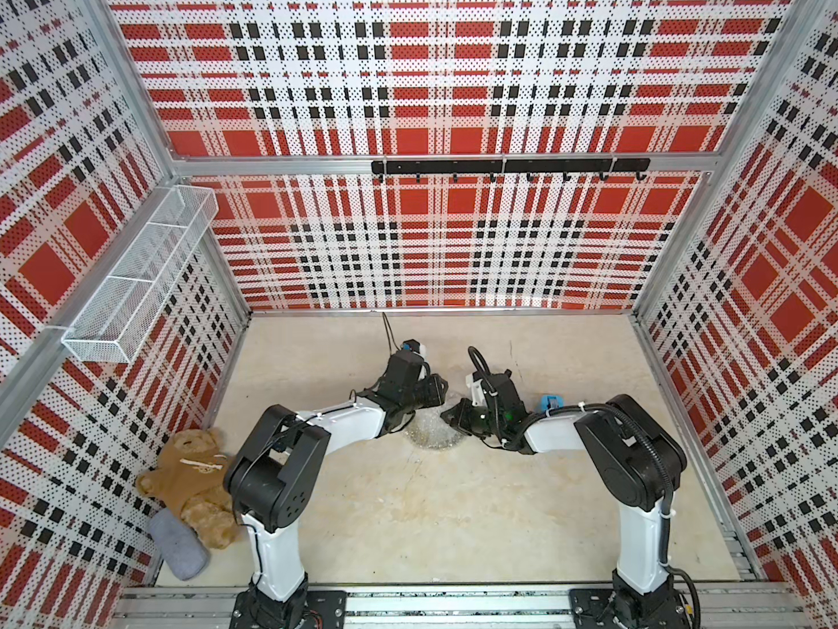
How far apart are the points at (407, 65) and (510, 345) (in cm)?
69.3
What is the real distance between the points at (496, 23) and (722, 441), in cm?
97.6
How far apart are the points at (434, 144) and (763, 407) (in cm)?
85.9
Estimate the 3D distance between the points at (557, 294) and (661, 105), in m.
0.534
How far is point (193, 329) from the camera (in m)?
1.039
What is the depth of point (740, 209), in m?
0.891
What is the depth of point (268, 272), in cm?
117.2
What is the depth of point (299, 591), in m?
0.663
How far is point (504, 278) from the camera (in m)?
1.227
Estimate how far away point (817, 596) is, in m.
0.726
